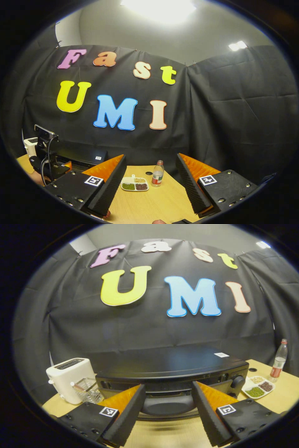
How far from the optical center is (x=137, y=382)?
173mm

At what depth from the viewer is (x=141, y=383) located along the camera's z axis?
17.3 cm

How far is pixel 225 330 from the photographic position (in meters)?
0.53

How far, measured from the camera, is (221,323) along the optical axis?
53.9 centimetres

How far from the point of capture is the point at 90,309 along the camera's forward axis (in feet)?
1.92

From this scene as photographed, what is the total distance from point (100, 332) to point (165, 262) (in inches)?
27.67

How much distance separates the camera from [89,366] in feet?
1.40

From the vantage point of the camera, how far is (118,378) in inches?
7.06

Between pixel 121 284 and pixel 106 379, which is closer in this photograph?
pixel 106 379

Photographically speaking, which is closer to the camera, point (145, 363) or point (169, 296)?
point (145, 363)

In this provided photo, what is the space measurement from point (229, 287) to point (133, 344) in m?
0.84

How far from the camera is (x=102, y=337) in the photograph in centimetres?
59.6

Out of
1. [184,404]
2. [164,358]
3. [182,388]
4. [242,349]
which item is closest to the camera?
[184,404]

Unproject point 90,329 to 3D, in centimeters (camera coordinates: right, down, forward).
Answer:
(-38.6, -4.7, 59.3)

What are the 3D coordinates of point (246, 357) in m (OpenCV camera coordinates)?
(0.688, 0.178, 0.491)

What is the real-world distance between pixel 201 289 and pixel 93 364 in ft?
2.98

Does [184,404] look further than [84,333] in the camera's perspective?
No

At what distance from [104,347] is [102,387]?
43.9 centimetres

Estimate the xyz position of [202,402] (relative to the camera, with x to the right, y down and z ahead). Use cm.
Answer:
(5.0, 7.7, 7.4)

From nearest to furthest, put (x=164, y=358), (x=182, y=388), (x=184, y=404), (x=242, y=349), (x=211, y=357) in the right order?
(x=184, y=404)
(x=182, y=388)
(x=211, y=357)
(x=164, y=358)
(x=242, y=349)

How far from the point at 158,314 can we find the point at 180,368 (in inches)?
17.20

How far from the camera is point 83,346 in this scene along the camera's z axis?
598mm

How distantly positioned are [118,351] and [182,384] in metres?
0.50
